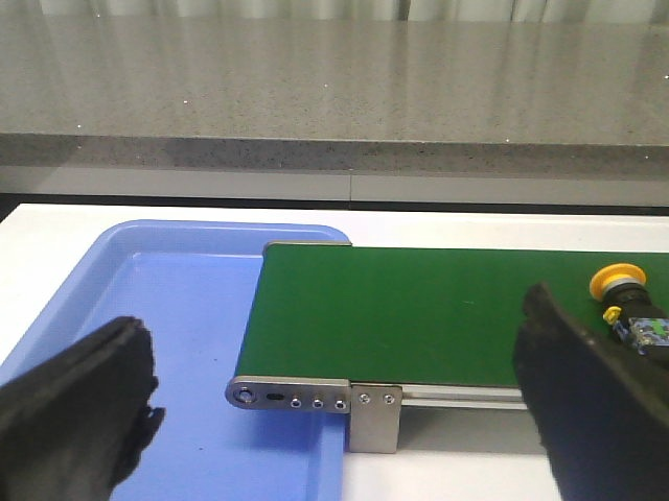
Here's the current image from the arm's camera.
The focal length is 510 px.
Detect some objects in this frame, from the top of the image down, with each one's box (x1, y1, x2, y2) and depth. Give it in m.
blue plastic tray: [0, 221, 347, 501]; 0.512 m
green board: [236, 244, 669, 386]; 0.385 m
black and yellow tool: [590, 263, 669, 363]; 0.343 m

